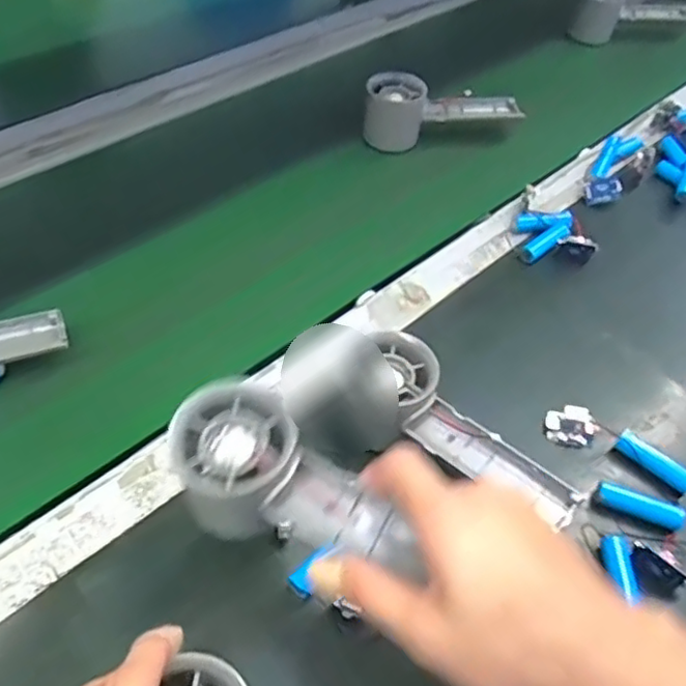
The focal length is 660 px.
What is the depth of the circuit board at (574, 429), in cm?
43.8
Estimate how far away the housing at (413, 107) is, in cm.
65.1
